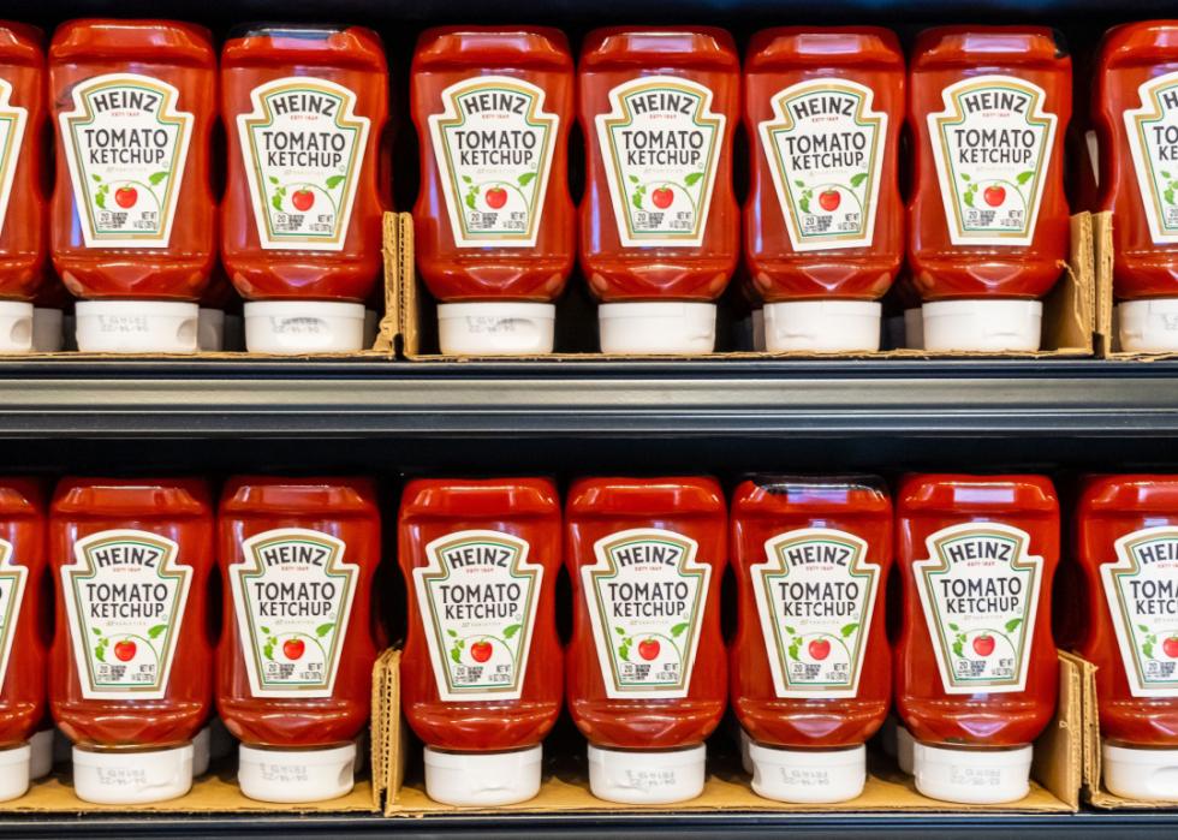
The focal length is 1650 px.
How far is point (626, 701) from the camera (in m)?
0.90
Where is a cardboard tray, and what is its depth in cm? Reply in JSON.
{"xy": [733, 781], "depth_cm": 93.8}
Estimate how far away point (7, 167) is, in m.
0.89
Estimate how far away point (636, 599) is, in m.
0.90
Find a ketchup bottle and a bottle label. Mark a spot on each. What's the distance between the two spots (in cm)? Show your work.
Ketchup bottle: at (134, 179), depth ≈ 89.0 cm
Bottle label: at (125, 159), depth ≈ 89.0 cm
Offset in the image plane ≈ 1.2 cm
Depth offset = 89.0 - 89.0 = 0.0 cm
Total distance = √(offset in the image plane² + depth offset²) = √(1.2² + 0.0²) = 1.2 cm
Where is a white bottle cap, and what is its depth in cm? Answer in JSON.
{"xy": [136, 326], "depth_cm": 89.2}
